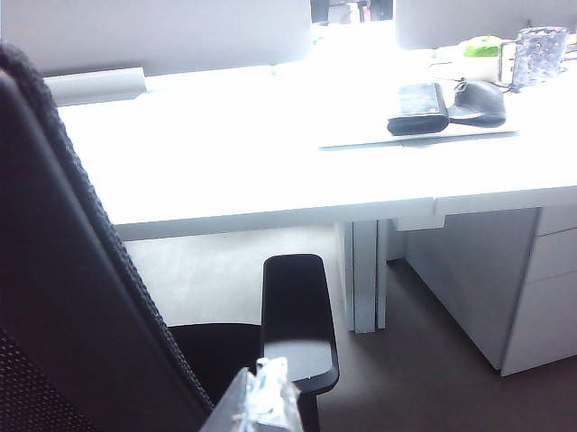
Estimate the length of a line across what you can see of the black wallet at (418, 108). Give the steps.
Actual span ≈ 7.7 cm
Endpoints: (396, 110), (445, 106)
Apparent span = √((445 - 396)² + (110 - 106)²) = 49 px
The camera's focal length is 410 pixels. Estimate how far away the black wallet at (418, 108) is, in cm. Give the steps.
Depth = focal length × actual span / apparent span = 410 × 7.7 / 49 = 64.4 cm
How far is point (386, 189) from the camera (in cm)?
50.2
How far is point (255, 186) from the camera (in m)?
0.53
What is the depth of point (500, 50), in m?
0.85
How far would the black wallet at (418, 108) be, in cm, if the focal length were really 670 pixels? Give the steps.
Depth = focal length × actual span / apparent span = 670 × 7.7 / 49 = 105.3 cm
